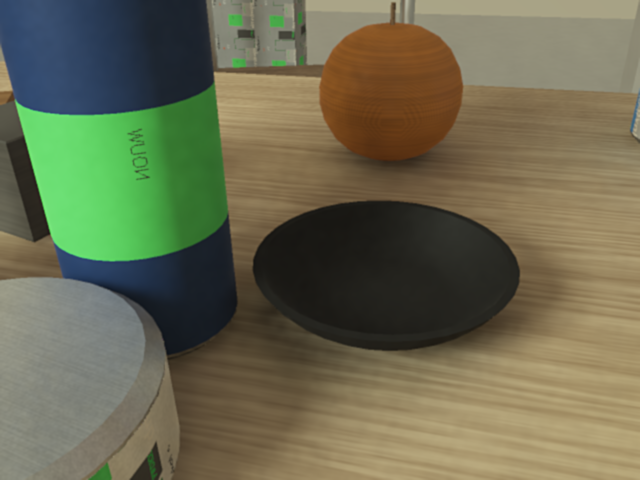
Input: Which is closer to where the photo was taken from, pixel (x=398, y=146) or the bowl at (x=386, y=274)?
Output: the bowl at (x=386, y=274)
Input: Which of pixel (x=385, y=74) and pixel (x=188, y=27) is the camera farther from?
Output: pixel (x=385, y=74)
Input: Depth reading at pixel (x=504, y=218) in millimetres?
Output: about 271 mm
